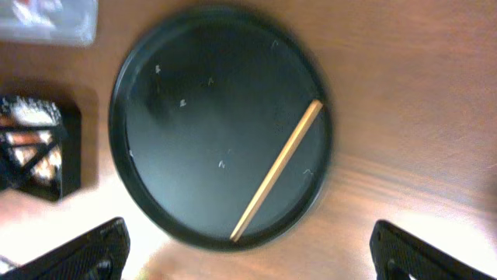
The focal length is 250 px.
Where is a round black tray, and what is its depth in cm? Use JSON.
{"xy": [220, 85], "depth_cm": 37.8}
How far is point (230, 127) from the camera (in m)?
0.380
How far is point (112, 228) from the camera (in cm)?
8.5
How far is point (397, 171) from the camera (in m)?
0.316
